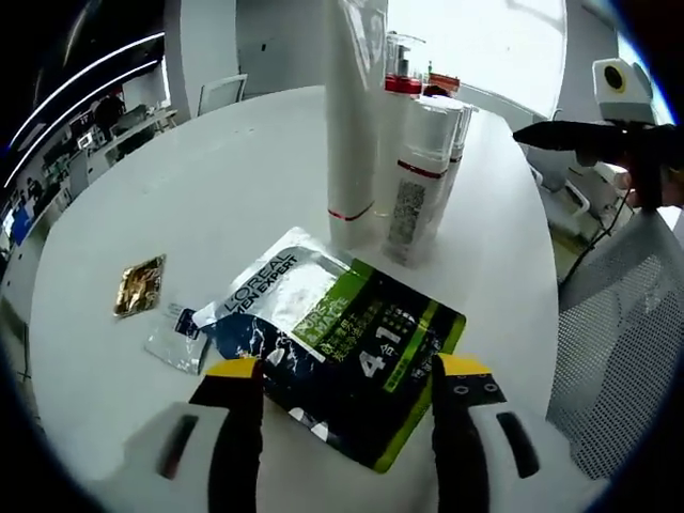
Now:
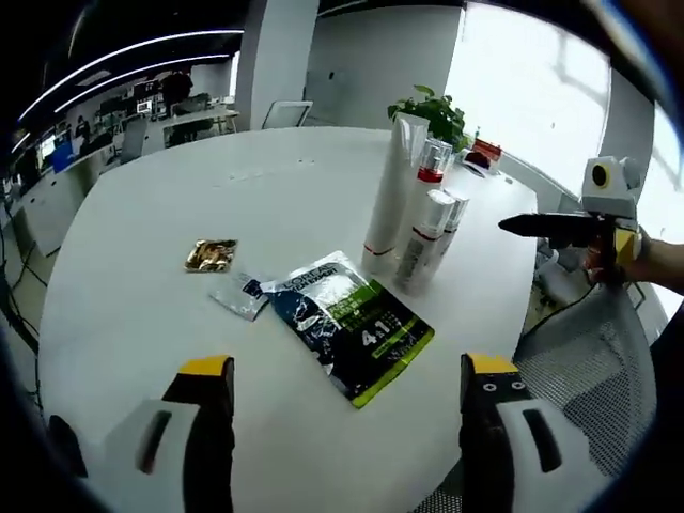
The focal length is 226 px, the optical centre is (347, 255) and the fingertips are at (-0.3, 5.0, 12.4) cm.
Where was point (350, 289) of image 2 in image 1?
[323, 284]
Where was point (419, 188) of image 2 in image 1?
[393, 102]
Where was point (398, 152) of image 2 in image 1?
[348, 55]
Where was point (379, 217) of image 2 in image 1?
[341, 160]
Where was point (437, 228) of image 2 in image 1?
[442, 154]
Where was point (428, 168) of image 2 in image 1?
[397, 75]
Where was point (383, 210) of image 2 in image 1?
[343, 146]
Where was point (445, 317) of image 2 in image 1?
[469, 289]
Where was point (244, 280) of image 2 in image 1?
[176, 313]
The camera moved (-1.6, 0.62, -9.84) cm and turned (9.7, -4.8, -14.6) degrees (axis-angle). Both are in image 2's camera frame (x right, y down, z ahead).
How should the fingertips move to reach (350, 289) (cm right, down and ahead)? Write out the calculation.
In image 1: (323, 284)
Lens distortion: small
With the camera's turn undone = (323, 284) rotated by (-9.7, 4.8, 14.6) degrees = (330, 319)
Shift in y = 319 - 289 = 30 px
Pixels from centre = 319 - 255 = 64 px
Depth = (focal length * move down - pixels from centre * move ahead) / shift = (226 * 0.62 - 64 * (-9.84)) / 30 = (140.12 - (-629.76)) / 30 = 769.88 / 30 = 25.7 cm
Right of the camera = (x - centre x) * depth / focal length = (350 - 347) * 25.7 / 226 = 0.3 cm
Down from the camera = (y - centre y) * depth / focal length = (289 - 255) * 25.7 / 226 = 3.9 cm
From the fingertips = (right, down, depth) - fingertips = (0.3, 3.9, 25.7) - (-0.3, 5.0, 12.4) = (0.6, -1.1, 13.3) cm
Between the fingers? no
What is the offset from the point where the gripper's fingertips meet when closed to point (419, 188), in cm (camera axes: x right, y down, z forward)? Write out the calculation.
In image 1: (393, 102)
Lens distortion: too large to triangulate
Estimated depth ~ 24.2 cm
Right of the camera ~ 8.3 cm
Down from the camera ~ -7.7 cm
From the fingertips = (right, down, depth) - fingertips = (8.3, -7.7, 24.2) - (-0.3, 5.0, 12.4) = (8.6, -12.7, 11.8) cm
Between the fingers? no
